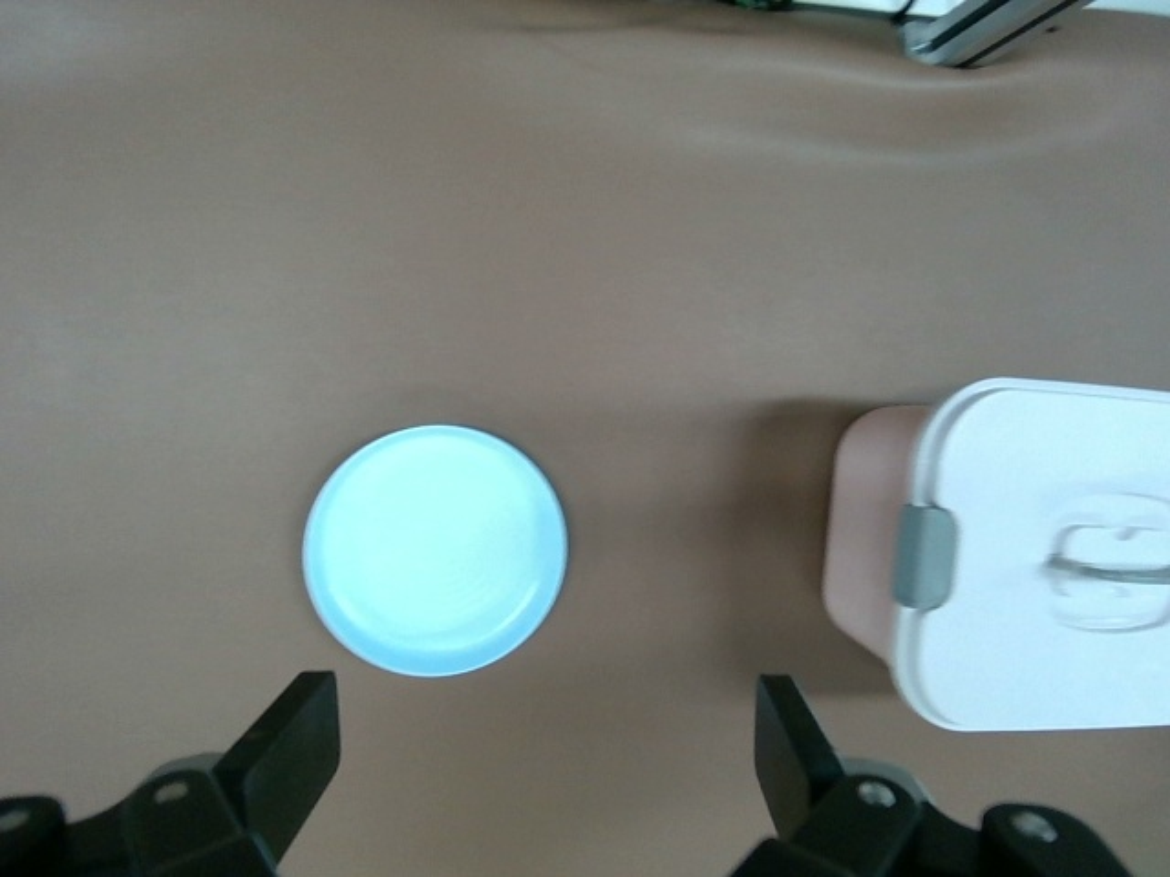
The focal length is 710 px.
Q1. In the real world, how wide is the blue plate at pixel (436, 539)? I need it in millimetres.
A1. The real width of the blue plate at pixel (436, 539) is roughly 187 millimetres.

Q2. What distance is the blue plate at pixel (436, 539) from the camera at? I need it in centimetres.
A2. From the viewpoint of this photo, the blue plate at pixel (436, 539) is 52.6 centimetres away.

